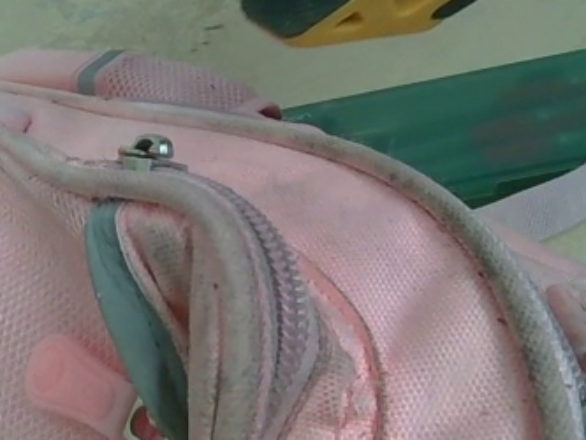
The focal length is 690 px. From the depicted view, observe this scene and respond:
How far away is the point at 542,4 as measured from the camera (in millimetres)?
437

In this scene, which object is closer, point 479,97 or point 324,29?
point 324,29

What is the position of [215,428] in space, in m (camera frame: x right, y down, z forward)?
(-0.009, 0.025, 0.082)

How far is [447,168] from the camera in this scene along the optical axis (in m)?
0.328

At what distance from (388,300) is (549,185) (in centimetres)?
23.6

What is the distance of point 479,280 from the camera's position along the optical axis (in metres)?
0.120

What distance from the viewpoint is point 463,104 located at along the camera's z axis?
1.156 feet

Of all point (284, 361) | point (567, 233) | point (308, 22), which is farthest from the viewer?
point (567, 233)

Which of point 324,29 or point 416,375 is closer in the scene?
point 416,375

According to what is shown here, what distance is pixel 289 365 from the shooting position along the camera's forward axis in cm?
9.1

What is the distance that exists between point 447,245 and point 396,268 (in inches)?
0.44

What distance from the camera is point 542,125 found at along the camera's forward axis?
34.0cm

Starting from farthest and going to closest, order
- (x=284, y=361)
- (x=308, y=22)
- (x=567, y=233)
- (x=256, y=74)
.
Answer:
1. (x=256, y=74)
2. (x=567, y=233)
3. (x=308, y=22)
4. (x=284, y=361)

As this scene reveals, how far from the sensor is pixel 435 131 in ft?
1.122

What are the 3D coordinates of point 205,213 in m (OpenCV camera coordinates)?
(-0.013, -0.001, 0.103)

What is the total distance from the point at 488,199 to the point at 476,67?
10.7cm

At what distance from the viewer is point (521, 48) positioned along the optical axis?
41.2cm

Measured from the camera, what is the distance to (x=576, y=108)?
34.5 cm

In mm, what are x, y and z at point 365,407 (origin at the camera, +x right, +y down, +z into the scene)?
(11, 28, 104)

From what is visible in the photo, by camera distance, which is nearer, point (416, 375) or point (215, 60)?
point (416, 375)

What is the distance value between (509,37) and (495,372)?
1.146ft
